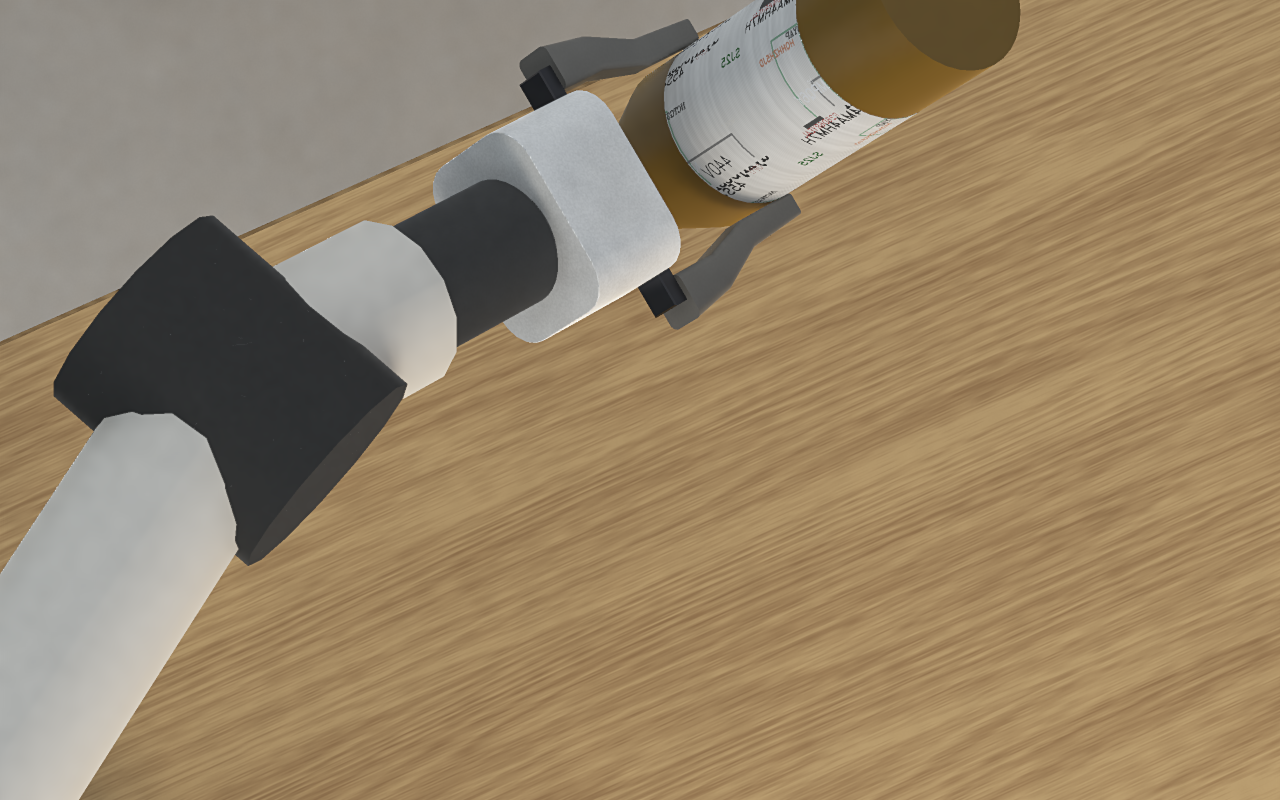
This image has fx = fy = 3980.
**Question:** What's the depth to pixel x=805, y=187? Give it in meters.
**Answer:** 1.5

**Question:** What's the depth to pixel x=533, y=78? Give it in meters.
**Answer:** 1.3

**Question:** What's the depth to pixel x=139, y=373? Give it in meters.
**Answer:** 1.2

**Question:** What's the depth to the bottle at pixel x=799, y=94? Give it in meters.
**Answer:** 1.3

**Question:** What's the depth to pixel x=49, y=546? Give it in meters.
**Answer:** 1.2

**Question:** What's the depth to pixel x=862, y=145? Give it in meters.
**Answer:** 1.3

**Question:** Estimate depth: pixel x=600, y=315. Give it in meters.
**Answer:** 1.5

